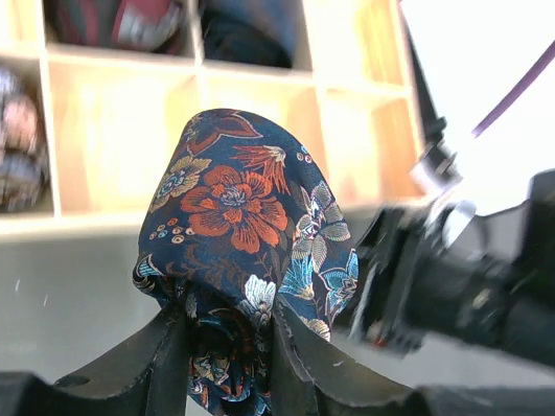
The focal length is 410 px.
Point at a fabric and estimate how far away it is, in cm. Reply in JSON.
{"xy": [245, 227], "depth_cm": 12.2}
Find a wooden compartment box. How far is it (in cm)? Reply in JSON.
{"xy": [117, 107], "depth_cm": 31.7}
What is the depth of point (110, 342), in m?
0.305
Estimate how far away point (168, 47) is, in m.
0.300
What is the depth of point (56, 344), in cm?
29.0
